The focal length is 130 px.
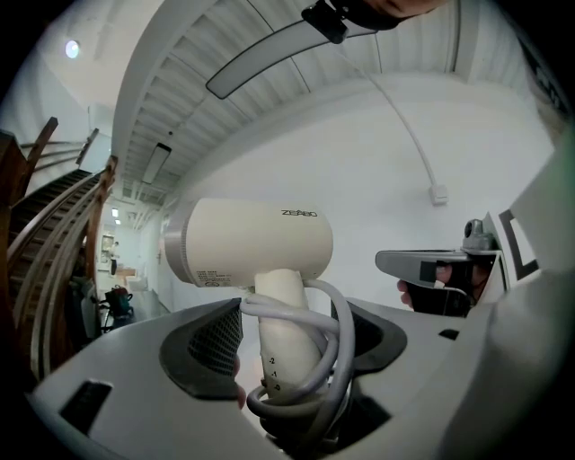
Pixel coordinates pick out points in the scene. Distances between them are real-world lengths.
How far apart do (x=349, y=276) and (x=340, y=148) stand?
0.754m

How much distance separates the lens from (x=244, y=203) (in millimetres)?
105

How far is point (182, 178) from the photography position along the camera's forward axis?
209.2 cm

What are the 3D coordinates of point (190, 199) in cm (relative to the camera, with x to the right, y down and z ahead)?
(-139.9, -46.4, 170.6)

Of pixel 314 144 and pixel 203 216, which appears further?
pixel 314 144

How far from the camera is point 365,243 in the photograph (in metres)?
0.613

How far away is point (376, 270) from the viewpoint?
1.861 ft

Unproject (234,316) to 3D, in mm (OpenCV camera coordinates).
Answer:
(-39, 66, 90)

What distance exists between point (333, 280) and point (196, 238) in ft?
2.302

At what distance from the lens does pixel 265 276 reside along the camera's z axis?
9.9cm

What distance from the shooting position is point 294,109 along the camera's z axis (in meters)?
0.997

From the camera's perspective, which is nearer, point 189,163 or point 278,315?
point 278,315

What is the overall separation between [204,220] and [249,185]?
1094mm

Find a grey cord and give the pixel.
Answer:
(334,345)

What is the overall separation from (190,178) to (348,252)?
96.83 inches

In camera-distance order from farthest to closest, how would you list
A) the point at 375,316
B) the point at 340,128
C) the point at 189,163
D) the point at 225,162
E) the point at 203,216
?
the point at 189,163 > the point at 225,162 > the point at 340,128 > the point at 203,216 > the point at 375,316

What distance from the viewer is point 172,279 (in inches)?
68.60

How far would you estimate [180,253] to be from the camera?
0.084 m
